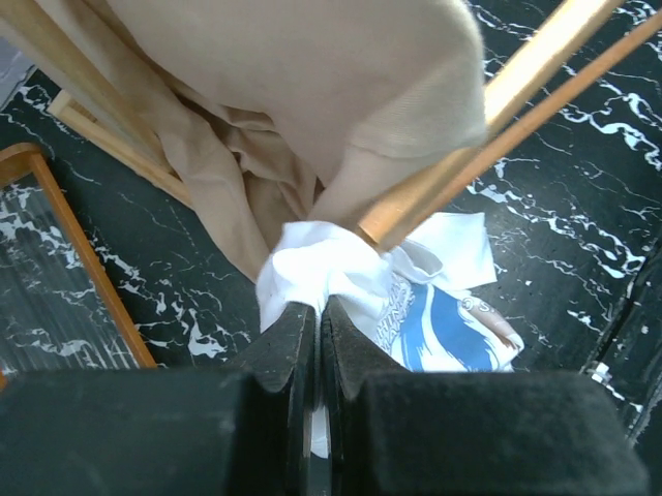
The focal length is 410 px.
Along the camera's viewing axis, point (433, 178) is 148 millimetres out.
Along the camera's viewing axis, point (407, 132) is 122 millimetres out.
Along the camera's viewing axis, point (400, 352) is 331 millimetres out.
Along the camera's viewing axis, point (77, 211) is 446 millimetres out.
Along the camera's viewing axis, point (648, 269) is 449 millimetres out.
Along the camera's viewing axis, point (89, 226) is 444 millimetres out.
